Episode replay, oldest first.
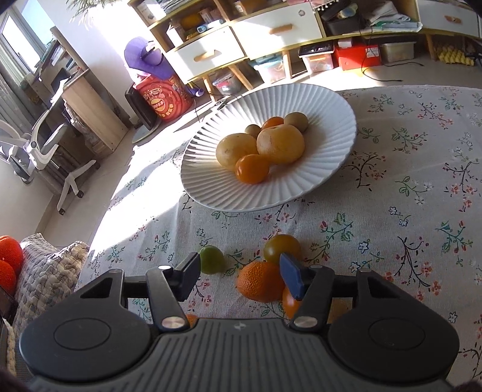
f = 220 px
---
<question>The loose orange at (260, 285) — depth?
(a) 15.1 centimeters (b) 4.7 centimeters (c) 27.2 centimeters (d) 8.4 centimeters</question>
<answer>(a)</answer>
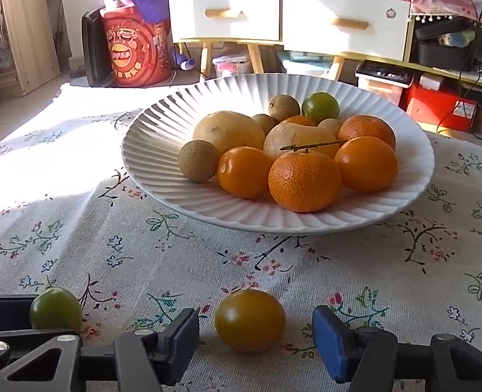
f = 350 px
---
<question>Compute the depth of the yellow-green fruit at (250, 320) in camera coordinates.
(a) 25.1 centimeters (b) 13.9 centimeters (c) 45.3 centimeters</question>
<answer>(b)</answer>
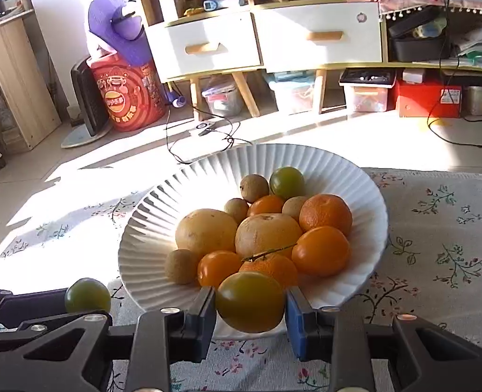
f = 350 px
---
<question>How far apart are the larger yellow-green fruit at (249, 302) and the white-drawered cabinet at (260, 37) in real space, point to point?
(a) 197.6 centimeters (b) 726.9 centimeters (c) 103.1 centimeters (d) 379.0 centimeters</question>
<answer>(c)</answer>
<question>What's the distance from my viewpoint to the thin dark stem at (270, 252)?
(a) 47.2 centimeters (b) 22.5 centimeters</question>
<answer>(b)</answer>
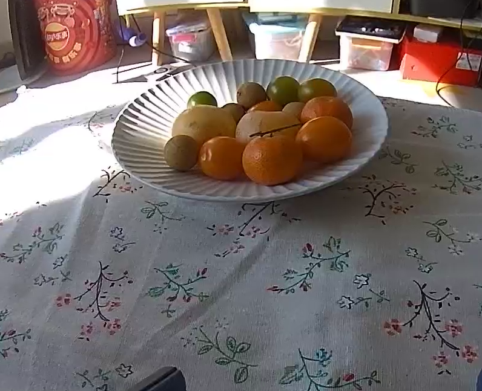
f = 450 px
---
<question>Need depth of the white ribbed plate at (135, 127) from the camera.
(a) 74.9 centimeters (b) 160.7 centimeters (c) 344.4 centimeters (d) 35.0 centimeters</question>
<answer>(d)</answer>
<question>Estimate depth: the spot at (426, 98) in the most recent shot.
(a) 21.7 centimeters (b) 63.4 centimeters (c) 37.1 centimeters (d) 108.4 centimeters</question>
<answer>(d)</answer>
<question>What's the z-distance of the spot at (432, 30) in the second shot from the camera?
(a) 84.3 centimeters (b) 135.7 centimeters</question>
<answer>(a)</answer>
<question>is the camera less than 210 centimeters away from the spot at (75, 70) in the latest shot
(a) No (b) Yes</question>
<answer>(b)</answer>
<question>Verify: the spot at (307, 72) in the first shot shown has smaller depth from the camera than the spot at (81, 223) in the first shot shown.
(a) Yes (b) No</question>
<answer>(a)</answer>
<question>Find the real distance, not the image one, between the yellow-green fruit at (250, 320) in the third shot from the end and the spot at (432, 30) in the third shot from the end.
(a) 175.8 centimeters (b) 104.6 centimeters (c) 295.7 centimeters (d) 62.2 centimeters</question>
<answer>(b)</answer>
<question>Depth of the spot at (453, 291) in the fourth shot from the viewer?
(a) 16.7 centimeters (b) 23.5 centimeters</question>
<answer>(b)</answer>
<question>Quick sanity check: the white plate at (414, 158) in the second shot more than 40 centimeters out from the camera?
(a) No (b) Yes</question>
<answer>(a)</answer>
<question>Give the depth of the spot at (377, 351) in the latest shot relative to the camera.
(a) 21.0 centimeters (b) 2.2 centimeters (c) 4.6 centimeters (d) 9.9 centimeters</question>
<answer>(a)</answer>
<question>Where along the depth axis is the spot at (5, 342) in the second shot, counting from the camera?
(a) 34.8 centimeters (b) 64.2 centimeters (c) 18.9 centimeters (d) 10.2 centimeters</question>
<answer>(d)</answer>
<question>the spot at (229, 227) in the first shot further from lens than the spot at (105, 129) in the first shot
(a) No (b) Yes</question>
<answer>(a)</answer>
